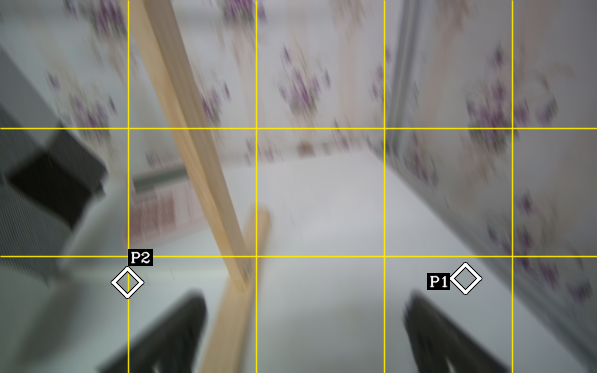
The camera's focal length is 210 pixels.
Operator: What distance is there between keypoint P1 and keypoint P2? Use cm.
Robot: roughly 38.2 centimetres
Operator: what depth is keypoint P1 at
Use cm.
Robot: roughly 22.0 centimetres
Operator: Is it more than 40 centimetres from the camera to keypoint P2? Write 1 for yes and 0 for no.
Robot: 0
